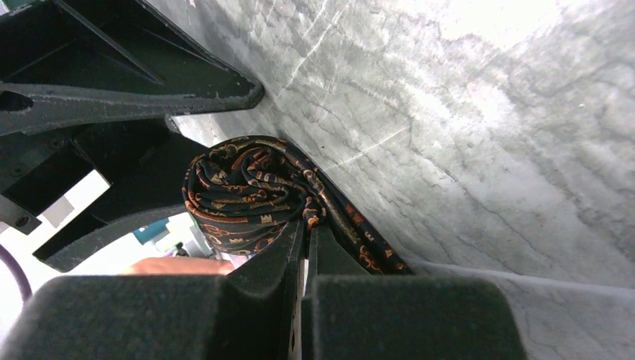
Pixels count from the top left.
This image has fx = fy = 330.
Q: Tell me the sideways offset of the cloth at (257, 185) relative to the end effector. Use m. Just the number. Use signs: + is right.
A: -0.021
